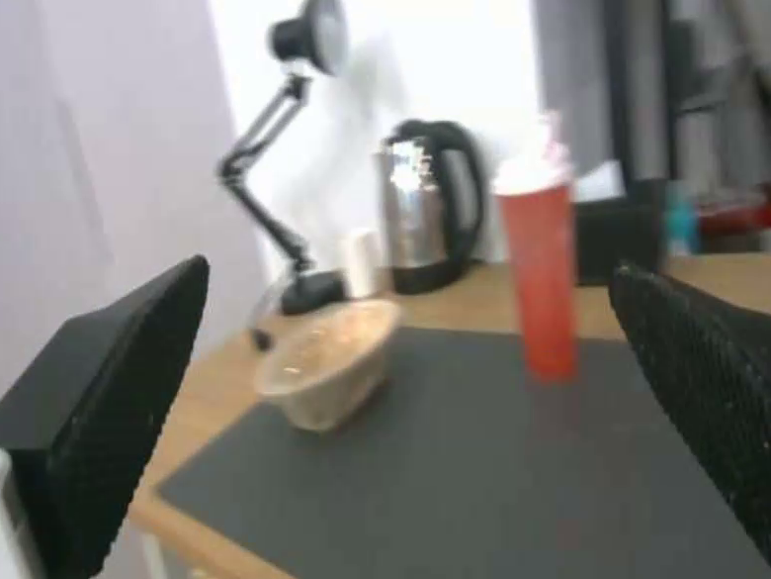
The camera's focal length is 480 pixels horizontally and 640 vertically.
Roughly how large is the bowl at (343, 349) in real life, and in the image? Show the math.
Real size ≈ 19.3 cm
Edge pixels: (282, 410), (391, 302)
Size in pixels = √((391 - 282)² + (410 - 302)²) = 153 px
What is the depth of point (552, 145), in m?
0.524
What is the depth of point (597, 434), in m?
0.457
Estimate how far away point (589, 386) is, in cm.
52.4
